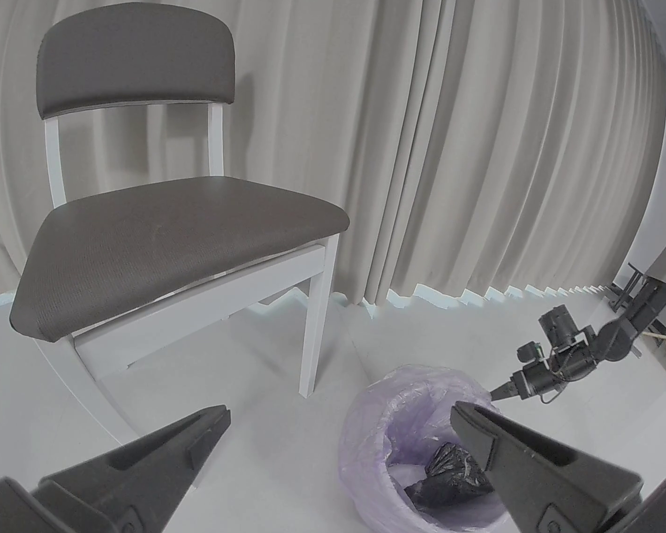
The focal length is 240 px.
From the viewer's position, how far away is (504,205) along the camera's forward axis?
86.0 cm

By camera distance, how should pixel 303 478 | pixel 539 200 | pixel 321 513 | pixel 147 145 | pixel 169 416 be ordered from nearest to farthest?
pixel 321 513
pixel 303 478
pixel 169 416
pixel 147 145
pixel 539 200

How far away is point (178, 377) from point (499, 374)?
96.2 centimetres

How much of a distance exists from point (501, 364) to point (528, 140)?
85.7cm

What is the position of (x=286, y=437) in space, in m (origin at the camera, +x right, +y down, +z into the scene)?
(-0.098, 0.359, 0.433)

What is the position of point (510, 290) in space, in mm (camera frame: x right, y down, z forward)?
(1066, 126, 1255)

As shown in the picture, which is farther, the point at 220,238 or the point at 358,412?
the point at 358,412

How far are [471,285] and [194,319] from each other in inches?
44.84

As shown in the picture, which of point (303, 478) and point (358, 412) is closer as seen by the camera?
point (358, 412)

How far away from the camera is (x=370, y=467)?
228 mm

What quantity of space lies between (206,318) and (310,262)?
15.6 centimetres

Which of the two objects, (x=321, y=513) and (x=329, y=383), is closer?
(x=321, y=513)

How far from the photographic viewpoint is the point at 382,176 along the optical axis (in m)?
0.663

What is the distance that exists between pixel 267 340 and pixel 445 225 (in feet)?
2.466

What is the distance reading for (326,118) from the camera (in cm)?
58.6

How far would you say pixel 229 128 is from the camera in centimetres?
59.8

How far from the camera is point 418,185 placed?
0.719m

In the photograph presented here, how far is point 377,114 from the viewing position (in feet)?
2.029

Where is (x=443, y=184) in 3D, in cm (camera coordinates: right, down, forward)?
(36.3, -27.5, 74.8)

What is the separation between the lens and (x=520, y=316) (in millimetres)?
1011

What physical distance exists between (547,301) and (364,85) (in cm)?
159.9

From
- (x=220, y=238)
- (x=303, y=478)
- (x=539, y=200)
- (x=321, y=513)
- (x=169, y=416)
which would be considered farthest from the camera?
(x=539, y=200)

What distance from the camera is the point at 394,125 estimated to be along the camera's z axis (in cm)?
59.8
